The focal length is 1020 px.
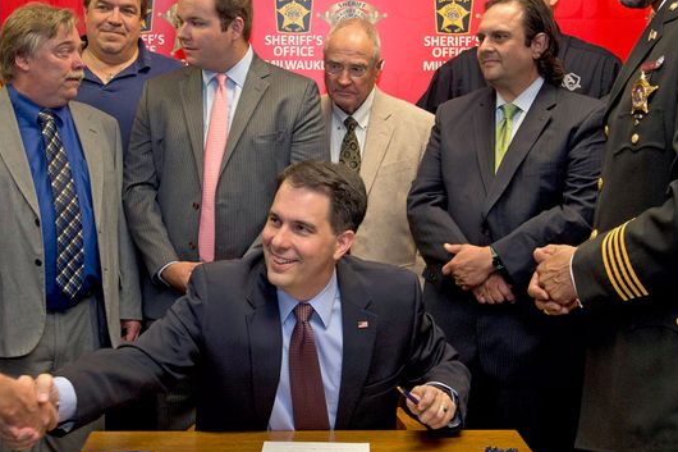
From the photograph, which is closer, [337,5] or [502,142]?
[502,142]

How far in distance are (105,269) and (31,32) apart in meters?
0.84

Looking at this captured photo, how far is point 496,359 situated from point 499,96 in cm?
93

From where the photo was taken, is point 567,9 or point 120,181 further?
point 567,9

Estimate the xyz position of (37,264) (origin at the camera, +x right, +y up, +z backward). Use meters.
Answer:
(-1.00, -0.13, -3.34)

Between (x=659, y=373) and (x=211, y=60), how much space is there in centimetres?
210

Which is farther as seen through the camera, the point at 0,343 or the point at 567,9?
the point at 567,9

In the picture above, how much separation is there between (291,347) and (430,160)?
4.31 ft

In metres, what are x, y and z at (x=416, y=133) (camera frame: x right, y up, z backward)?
(0.30, 0.36, -3.95)

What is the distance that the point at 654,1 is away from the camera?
2.54 meters

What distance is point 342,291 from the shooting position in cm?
266

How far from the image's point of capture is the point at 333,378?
102 inches

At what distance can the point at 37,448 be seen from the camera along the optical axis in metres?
3.43

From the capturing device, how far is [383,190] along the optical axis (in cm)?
387

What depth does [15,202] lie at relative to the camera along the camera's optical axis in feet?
10.9

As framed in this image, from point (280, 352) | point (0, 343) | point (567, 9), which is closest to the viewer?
point (280, 352)

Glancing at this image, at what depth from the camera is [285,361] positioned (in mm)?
2548

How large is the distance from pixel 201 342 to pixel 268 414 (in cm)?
25

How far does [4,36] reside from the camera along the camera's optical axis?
346cm

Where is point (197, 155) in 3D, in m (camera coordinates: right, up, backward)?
(-0.51, 0.25, -3.66)

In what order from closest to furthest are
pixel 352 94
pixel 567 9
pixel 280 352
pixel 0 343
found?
pixel 280 352 → pixel 0 343 → pixel 352 94 → pixel 567 9

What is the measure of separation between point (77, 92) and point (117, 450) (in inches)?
74.3
